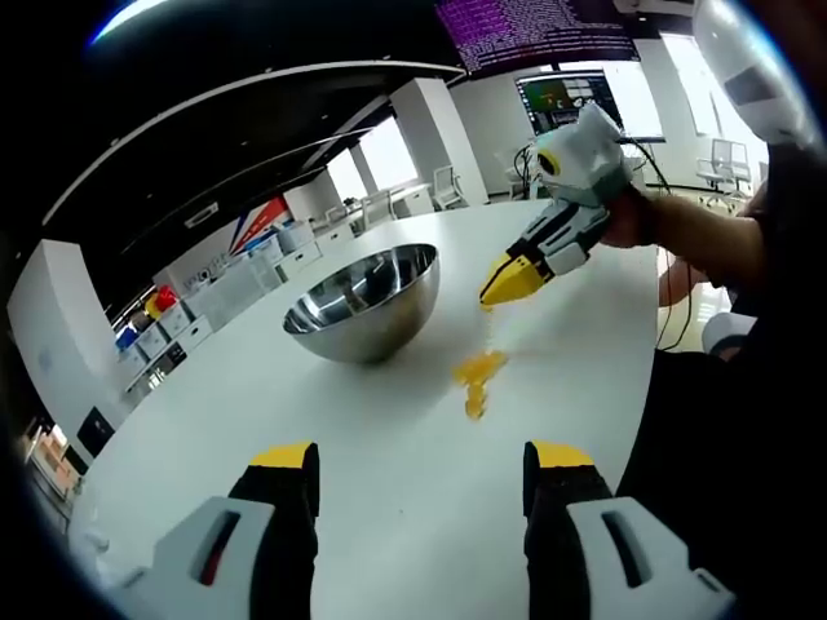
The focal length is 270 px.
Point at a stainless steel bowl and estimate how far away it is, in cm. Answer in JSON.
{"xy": [357, 317], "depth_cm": 23.4}
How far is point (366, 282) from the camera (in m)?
0.375
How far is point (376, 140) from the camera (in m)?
4.872
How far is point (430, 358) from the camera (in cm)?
29.6
